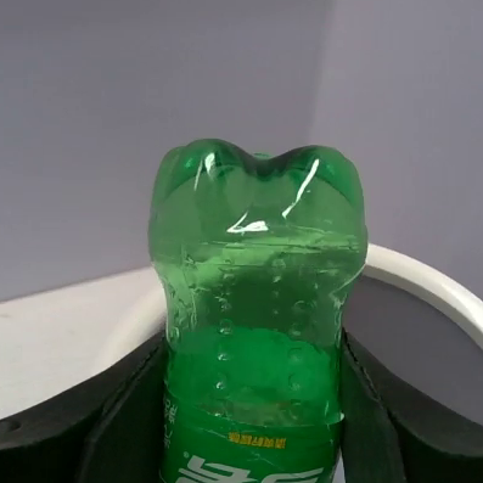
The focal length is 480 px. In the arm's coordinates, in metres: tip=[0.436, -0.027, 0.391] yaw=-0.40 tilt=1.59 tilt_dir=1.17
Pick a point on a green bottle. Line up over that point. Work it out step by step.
Green bottle: at (258, 240)
Where the gripper would land: (256, 343)
Gap right in the image ≈ -0.003 m
Gap up in the image ≈ -0.009 m, ignoring height (the point only appears above the landing spot because of the viewpoint)
Image right, in the arm's axes = (cos(yaw), sin(yaw)) = (cos(-0.40), sin(-0.40)) = (0.921, -0.389)
Image up, in the arm's axes = (-sin(yaw), cos(yaw)) = (0.389, 0.921)
Move = gap right * image right + gap up * image up = -0.003 * (0.921, -0.389) + (-0.009) * (0.389, 0.921) = (-0.006, -0.007) m
New position = tip + move = (0.436, -0.027) + (-0.006, -0.007) = (0.430, -0.034) m
Length of the move = sqrt((-0.006)^2 + (-0.007)^2) = 0.009 m
Lined up before moving (within 0.02 m)? 0.009 < 0.02, so yes
